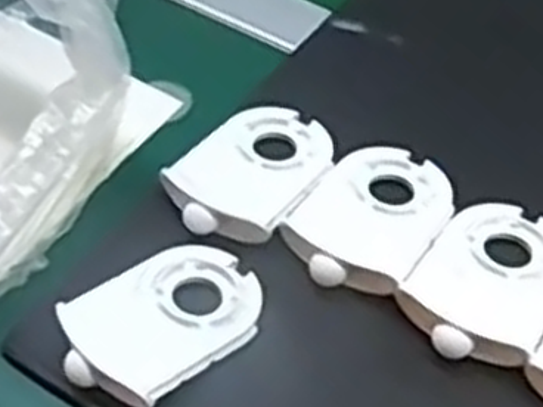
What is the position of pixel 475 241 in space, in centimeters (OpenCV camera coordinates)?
(8.9, 1.6, 49.6)

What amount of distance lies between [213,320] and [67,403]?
0.068m

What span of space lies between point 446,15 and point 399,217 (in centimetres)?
15.8

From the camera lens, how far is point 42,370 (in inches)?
17.63

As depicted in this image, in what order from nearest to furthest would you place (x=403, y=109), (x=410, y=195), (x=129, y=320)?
(x=129, y=320) < (x=410, y=195) < (x=403, y=109)

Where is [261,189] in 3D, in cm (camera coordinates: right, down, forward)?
(-0.4, -0.6, 51.0)

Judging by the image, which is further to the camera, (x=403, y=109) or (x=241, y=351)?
(x=403, y=109)

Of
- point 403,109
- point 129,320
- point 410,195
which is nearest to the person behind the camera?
point 129,320

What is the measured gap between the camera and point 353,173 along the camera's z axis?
51.9 centimetres

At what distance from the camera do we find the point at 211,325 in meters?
0.462

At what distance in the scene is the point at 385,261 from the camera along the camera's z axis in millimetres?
479

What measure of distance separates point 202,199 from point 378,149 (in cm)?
9.1

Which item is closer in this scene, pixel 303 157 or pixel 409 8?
pixel 303 157

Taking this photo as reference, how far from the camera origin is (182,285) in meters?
0.475

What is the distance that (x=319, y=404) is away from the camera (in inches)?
18.23

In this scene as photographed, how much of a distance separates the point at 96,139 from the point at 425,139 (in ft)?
0.642

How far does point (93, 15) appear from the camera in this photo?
18.58 inches

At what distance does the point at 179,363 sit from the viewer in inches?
17.57

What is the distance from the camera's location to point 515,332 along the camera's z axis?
0.461 m

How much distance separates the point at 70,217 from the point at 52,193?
0.036 m

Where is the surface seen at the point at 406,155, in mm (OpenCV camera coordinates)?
(64, -23, 532)

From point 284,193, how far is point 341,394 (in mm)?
97

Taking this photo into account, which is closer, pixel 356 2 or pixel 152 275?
pixel 152 275
